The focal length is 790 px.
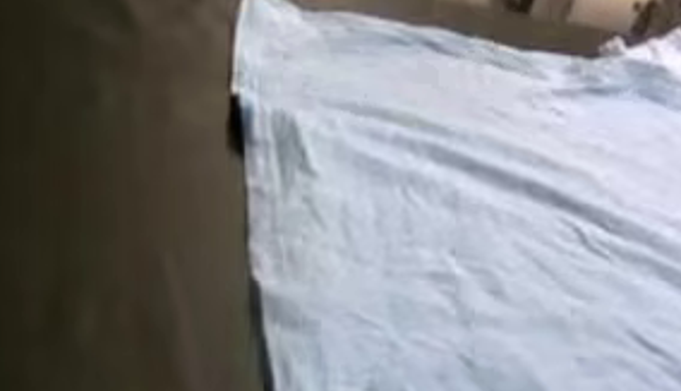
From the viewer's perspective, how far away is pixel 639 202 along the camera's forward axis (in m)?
0.497

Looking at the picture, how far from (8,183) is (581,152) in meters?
0.356

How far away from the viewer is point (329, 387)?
31.9cm

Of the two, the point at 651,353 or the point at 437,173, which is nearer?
the point at 651,353

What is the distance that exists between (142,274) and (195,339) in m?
0.043

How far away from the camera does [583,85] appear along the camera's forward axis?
619mm

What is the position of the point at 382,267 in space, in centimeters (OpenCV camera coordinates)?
(2.0, 3.6, 38.7)

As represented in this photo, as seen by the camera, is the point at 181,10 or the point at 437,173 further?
the point at 181,10

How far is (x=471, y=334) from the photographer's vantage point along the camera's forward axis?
14.36 inches

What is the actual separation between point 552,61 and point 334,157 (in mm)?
265

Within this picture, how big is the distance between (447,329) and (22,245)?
0.641 feet

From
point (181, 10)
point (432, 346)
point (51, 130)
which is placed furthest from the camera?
point (181, 10)

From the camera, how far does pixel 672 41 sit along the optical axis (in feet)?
2.502

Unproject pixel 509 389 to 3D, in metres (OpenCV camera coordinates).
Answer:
(0.073, 0.085, 0.342)

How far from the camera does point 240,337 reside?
0.331 meters

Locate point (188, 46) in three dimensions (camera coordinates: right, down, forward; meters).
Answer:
(-0.101, -0.097, 0.524)

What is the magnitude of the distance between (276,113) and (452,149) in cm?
10.9

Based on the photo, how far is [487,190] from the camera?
464 mm

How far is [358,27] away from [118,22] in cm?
17.7

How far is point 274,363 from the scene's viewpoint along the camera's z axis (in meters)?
0.321

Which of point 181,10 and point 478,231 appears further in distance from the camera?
point 181,10

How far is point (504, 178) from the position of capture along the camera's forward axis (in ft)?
1.575

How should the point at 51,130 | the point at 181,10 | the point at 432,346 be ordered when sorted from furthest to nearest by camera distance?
the point at 181,10 → the point at 51,130 → the point at 432,346
